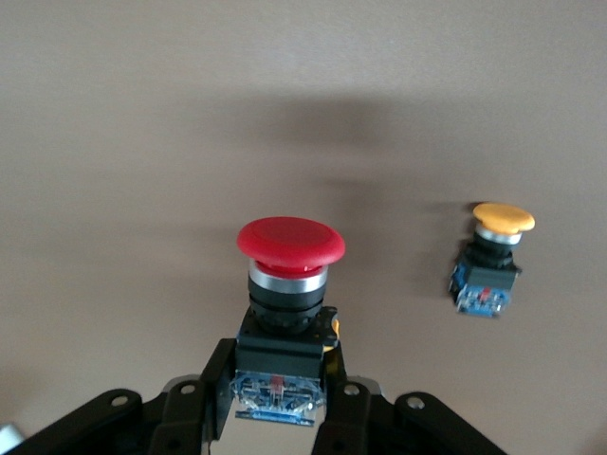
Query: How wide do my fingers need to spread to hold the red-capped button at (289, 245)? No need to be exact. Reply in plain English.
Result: Width-wise, the red-capped button at (289, 245) comes in at 4 centimeters.
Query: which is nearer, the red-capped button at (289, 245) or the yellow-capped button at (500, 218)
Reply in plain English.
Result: Of the red-capped button at (289, 245) and the yellow-capped button at (500, 218), the camera is closer to the red-capped button.
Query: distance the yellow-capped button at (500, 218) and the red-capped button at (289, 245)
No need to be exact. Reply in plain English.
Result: The estimated distance from the red-capped button at (289, 245) to the yellow-capped button at (500, 218) is 18 centimeters.
